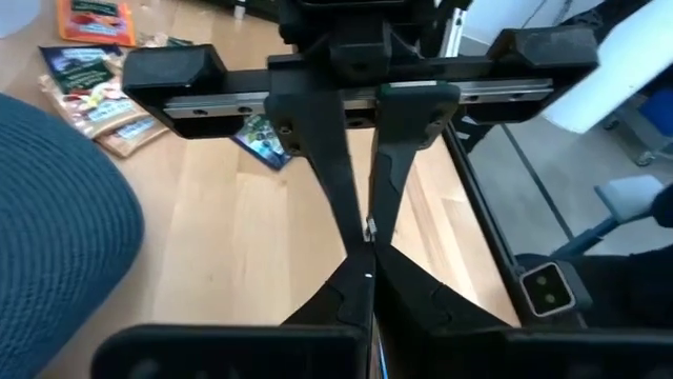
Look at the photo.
From the sachet at [96, 21], how far is the spot at pixel [13, 153]? In m, please.
0.189
Guess how far the sachet at [96, 21] is from the lens. In m, please.
0.356
Estimate the true distance between the spot at pixel [396, 36] and the spot at pixel [98, 118]. In m, please.
0.268
Distance between the spot at pixel [468, 61] and the spot at pixel [87, 348] please
In m, please.
0.260
I'm trying to figure out if the spot at pixel [13, 153] or the spot at pixel [468, 61] is closer to the camera. Which?
spot at pixel [468, 61]
Estimate the distance from the camera to the spot at pixel [98, 118]. In m, please.
0.282
How far away does the spot at pixel [595, 168] sit from the point where this was shot? In m, please.
2.399
How far off is the spot at pixel [87, 348] from whoever took this picture? In m, please.
0.202
